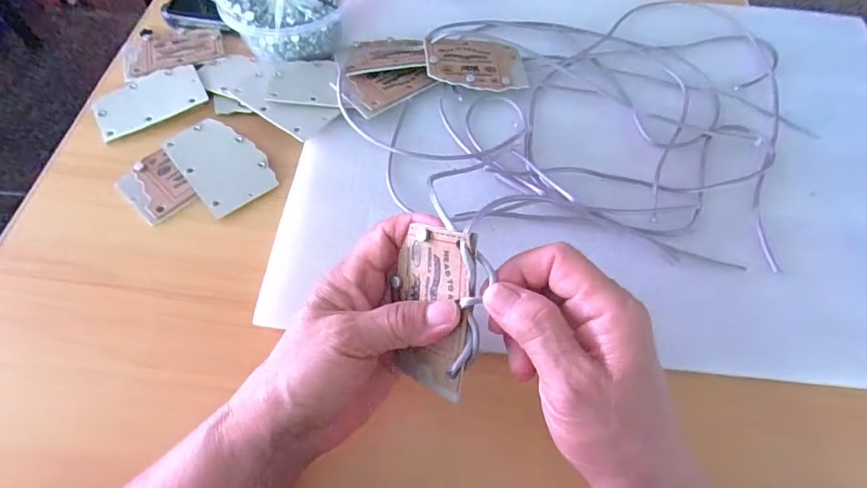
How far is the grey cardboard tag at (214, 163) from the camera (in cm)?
35.7
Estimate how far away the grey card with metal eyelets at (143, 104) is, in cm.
38.5
